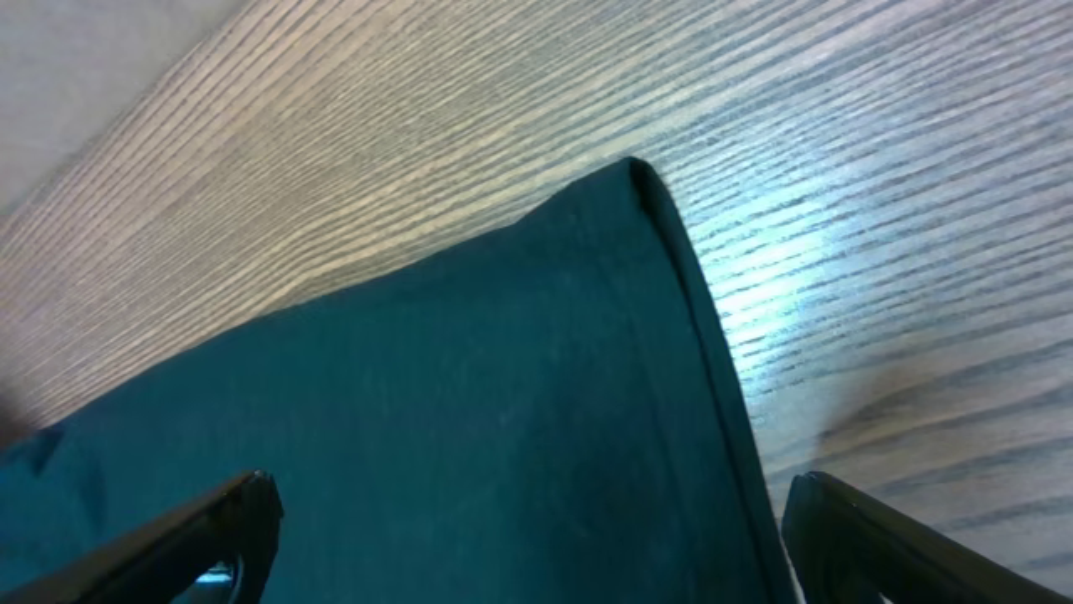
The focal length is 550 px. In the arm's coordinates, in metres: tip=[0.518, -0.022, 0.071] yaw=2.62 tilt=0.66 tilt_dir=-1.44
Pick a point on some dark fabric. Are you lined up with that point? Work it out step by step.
Dark fabric: pixel (487, 410)
Spot straight below the gripper: (640, 435)
Error right in the picture ≈ -0.054 m
Error up in the picture ≈ 0.005 m
Picture right, in the arm's axes = (cos(yaw), sin(yaw)) = (cos(2.62), sin(2.62)) = (-0.867, 0.498)
Picture up, in the arm's axes = (-sin(yaw), cos(yaw)) = (-0.498, -0.867)
Move = error right × picture right + error up × picture up = -0.054 × (-0.867, 0.498) + 0.005 × (-0.498, -0.867) = (0.044, -0.031) m
New position = tip + move = (0.518, -0.022) + (0.044, -0.031) = (0.562, -0.053) m
Length of the move = √(0.044² + (-0.031)²) = 0.054 m
Lined up (within 0.02 m)? 0.054 ≥ 0.02, so no
